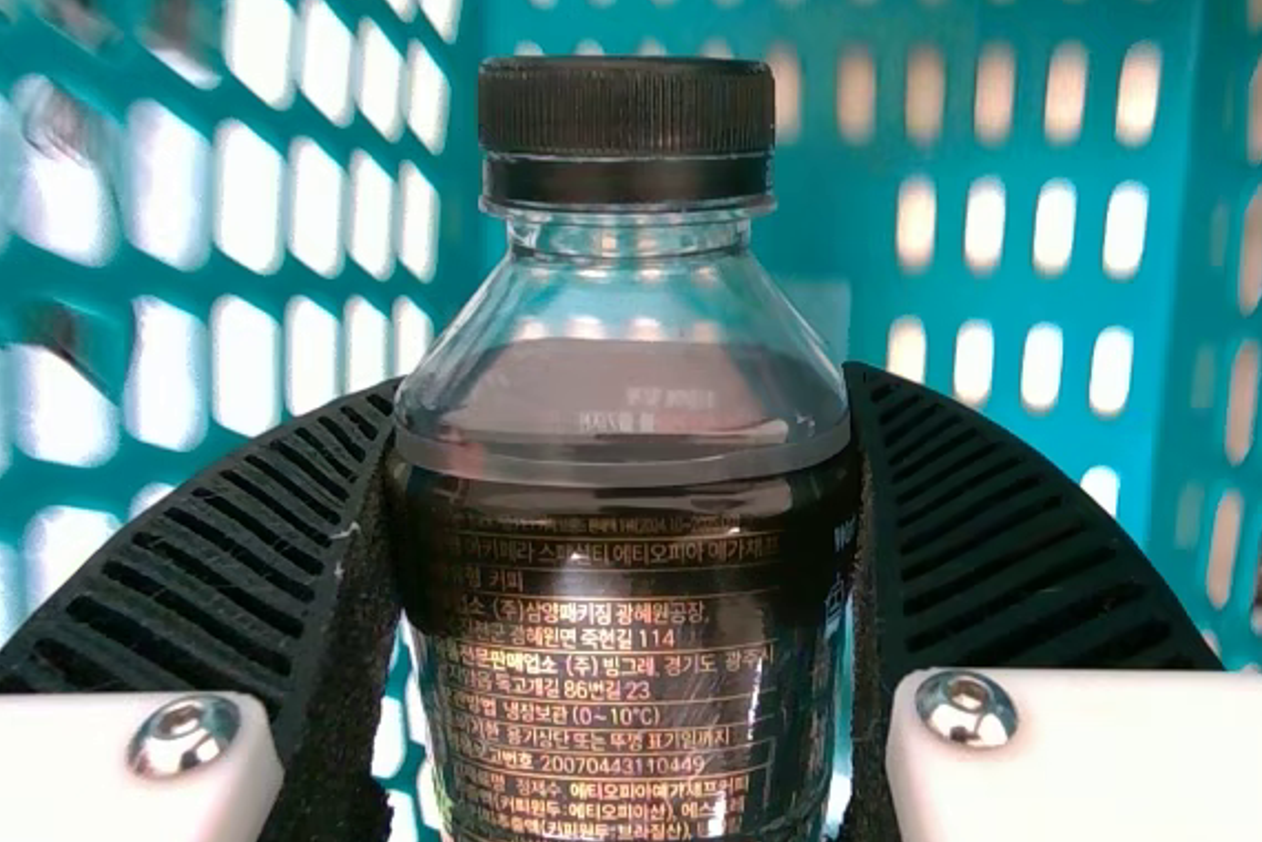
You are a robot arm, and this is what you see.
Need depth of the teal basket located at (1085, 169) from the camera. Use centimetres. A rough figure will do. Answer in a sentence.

The teal basket located at (1085, 169) has a depth from the camera of 23 cm.

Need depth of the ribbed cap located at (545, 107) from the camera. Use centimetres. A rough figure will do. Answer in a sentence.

The ribbed cap located at (545, 107) has a depth from the camera of 10 cm.

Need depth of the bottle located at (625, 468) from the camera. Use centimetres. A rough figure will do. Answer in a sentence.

The bottle located at (625, 468) has a depth from the camera of 10 cm.

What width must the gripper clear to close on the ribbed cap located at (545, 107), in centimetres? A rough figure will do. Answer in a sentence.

Width-wise, the ribbed cap located at (545, 107) comes in at 1 cm.

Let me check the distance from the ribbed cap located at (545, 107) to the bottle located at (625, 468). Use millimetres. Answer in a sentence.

The bottle located at (625, 468) lies at a distance from the ribbed cap located at (545, 107) of about 42 mm.

